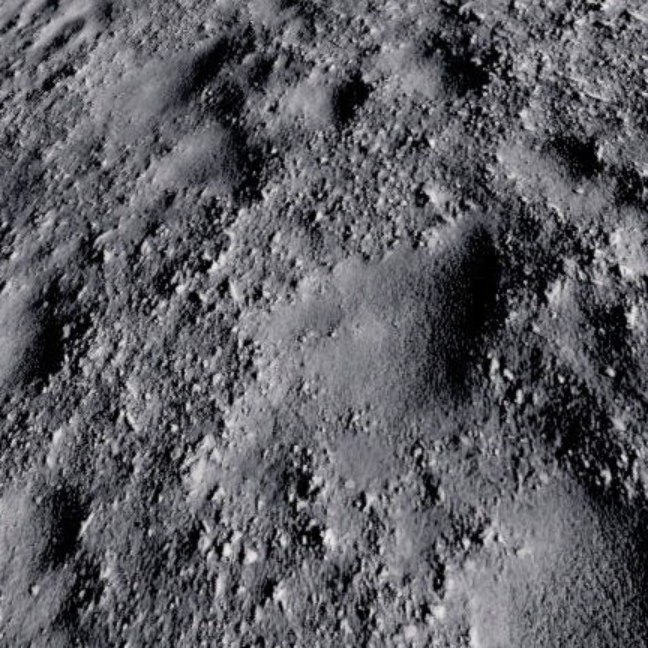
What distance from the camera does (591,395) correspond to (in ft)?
8.49

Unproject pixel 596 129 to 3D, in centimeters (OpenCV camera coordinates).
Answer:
(199, -143, 345)

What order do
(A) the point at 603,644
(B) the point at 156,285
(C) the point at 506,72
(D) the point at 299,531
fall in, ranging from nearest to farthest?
(A) the point at 603,644 → (D) the point at 299,531 → (B) the point at 156,285 → (C) the point at 506,72

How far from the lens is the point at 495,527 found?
2.39 meters

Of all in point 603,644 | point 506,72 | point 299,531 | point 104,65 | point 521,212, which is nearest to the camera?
point 603,644

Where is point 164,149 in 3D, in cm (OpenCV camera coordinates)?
(-157, -172, 456)

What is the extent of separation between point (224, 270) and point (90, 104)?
134 inches

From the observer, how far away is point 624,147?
3320 millimetres

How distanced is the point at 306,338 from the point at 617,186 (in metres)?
2.30

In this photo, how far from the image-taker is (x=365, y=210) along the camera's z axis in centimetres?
358

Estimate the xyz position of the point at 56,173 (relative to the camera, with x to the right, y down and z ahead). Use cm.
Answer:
(-277, -157, 482)

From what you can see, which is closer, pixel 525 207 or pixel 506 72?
pixel 525 207

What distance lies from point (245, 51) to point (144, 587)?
5081mm

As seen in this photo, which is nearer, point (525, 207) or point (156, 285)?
point (525, 207)

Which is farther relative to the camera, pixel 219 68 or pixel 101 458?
pixel 219 68

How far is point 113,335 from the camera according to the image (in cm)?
354

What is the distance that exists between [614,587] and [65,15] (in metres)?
8.64

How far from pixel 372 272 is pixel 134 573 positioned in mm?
2262

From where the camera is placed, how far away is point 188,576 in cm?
261

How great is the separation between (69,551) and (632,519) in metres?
2.94

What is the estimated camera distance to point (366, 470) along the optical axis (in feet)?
8.73

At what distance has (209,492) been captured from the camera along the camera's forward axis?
9.18ft

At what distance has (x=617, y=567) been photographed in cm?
221
